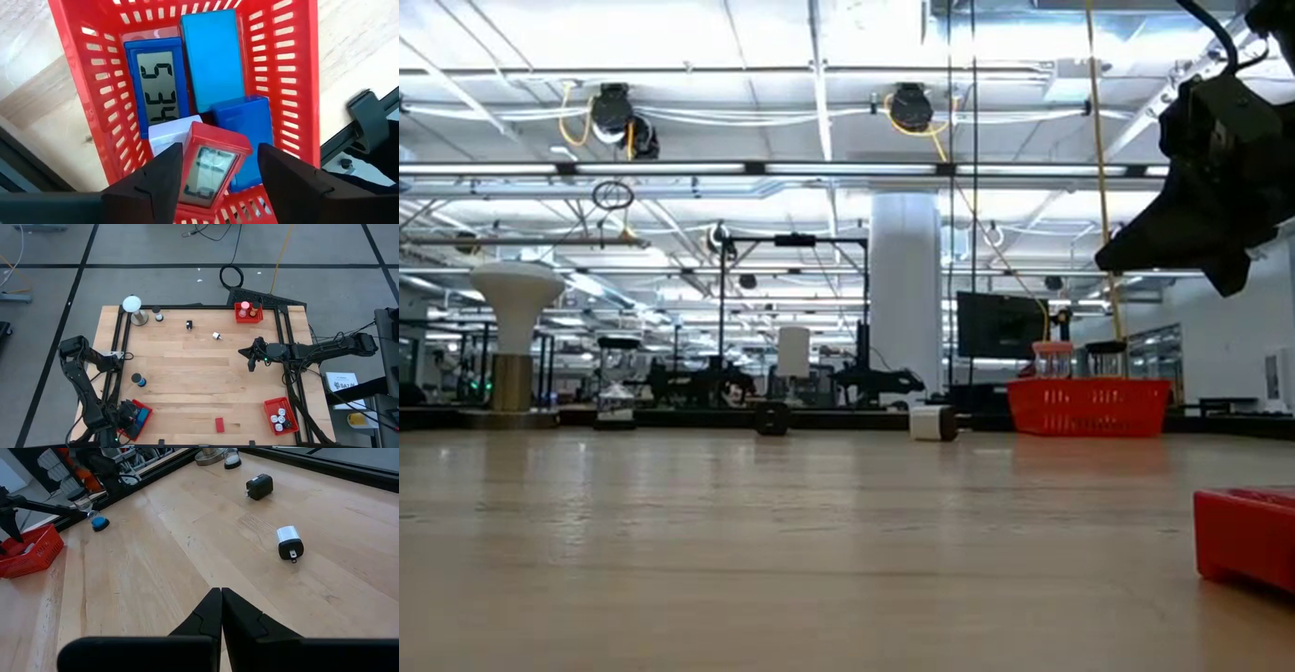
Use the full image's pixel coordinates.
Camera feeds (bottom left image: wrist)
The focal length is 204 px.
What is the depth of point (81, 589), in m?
0.37
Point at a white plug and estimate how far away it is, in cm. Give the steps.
Location: (290, 543)
Edges: (278, 545), (302, 543)
Size in the image = √((302 - 278)² + (545 - 543)²) = 24 px
Actual size ≈ 2.8 cm
Depth = focal length · actual size / size in the image = 204 · 2.8 / 24 = 23.8 cm
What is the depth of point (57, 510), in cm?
56.4
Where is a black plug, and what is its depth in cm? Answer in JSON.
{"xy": [260, 486], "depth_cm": 36.7}
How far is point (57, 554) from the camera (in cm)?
49.5
